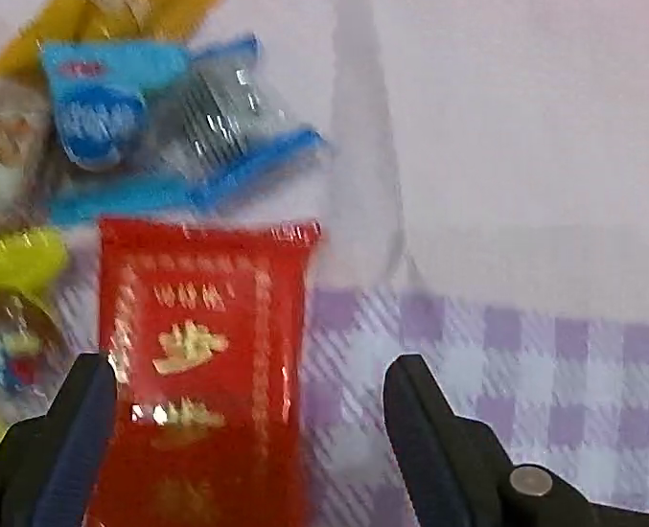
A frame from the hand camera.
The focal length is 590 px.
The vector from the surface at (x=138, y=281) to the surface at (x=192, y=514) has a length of 62 mm.
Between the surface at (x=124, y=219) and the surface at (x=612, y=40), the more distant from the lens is the surface at (x=612, y=40).
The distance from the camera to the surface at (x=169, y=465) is 136 mm.
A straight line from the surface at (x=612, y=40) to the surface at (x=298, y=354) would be 189 mm long.
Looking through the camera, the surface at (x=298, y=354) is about 154 mm away.
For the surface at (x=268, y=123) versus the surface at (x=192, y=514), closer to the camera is the surface at (x=192, y=514).
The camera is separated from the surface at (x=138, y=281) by 148 mm.
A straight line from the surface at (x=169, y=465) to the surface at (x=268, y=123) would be 109 mm long.
